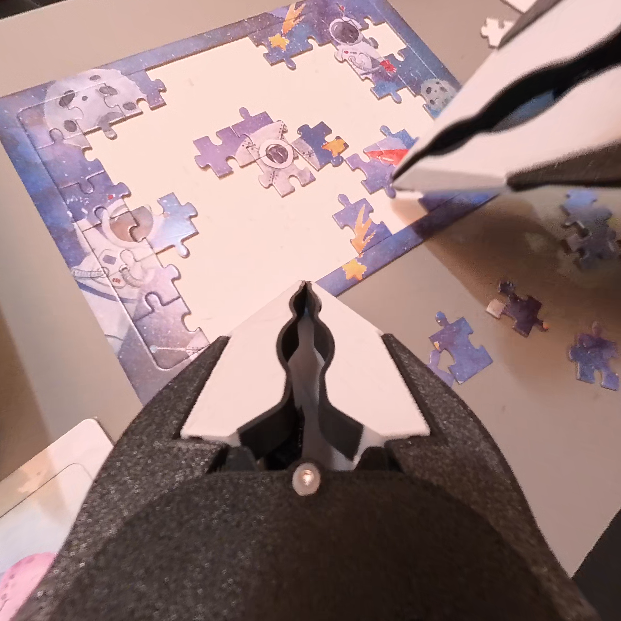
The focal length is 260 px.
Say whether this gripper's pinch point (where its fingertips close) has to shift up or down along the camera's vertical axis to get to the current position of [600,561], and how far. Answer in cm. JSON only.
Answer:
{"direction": "down", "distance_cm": 14.4}

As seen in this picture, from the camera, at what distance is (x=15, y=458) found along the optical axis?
0.123m

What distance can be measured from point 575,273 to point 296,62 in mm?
254

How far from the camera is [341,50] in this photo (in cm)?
20.4

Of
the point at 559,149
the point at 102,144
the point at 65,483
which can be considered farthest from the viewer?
the point at 102,144

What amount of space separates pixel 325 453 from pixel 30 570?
13.8 centimetres

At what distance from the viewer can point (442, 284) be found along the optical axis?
0.169 metres

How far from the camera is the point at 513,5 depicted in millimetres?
237

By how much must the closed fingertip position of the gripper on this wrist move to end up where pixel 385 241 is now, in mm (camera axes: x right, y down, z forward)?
(49, -31, 18)

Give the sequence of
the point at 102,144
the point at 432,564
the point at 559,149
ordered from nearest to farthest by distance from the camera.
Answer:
the point at 432,564 < the point at 559,149 < the point at 102,144

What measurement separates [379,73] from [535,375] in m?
0.244

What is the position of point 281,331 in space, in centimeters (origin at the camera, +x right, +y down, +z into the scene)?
(-1.1, 0.8, 9.8)

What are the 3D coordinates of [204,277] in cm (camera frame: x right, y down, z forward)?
(-6.2, -1.9, 15.3)

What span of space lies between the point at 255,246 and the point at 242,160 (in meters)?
0.062

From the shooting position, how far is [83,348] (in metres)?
0.137

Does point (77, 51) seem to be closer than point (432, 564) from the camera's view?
No

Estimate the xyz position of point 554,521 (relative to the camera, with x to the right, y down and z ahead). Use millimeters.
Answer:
(134, 115, 143)

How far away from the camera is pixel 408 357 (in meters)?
0.087

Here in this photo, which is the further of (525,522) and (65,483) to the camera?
(65,483)

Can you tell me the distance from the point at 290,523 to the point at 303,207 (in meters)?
0.163

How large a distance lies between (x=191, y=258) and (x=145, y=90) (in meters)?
0.126

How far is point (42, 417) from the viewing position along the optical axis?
0.128 m

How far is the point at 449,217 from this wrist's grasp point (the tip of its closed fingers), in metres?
0.112

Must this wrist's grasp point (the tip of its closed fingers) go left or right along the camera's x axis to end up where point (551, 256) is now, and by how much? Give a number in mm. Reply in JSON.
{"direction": "right", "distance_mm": 168}

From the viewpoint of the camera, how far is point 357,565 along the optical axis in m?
0.041

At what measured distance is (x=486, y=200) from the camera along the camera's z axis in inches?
7.36
